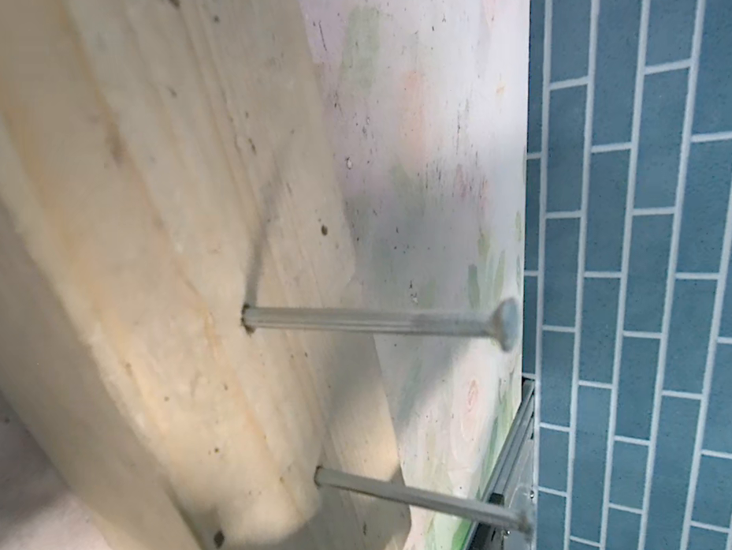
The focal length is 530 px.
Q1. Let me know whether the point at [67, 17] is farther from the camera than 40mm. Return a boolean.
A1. True

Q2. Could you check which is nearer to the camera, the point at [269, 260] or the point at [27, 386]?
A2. Closer: the point at [27, 386]

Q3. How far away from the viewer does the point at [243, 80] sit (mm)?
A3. Approximately 96mm.

